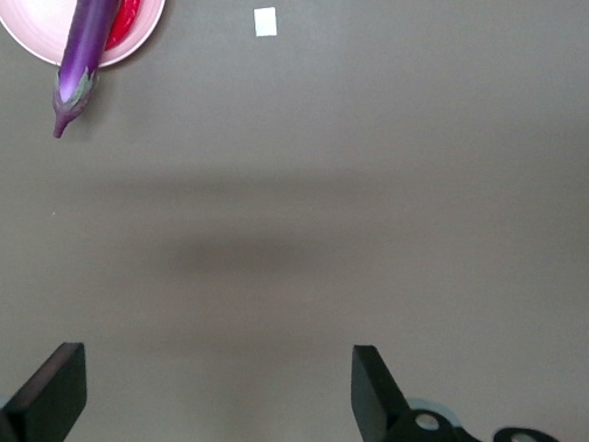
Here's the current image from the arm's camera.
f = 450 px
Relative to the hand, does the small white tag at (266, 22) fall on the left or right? right
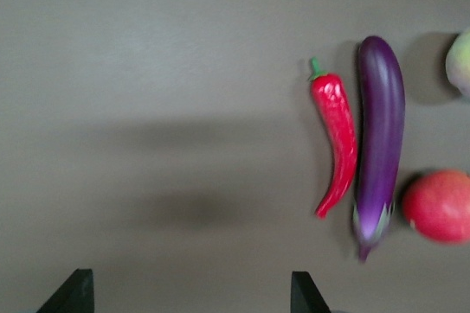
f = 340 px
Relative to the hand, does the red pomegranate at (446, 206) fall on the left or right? right
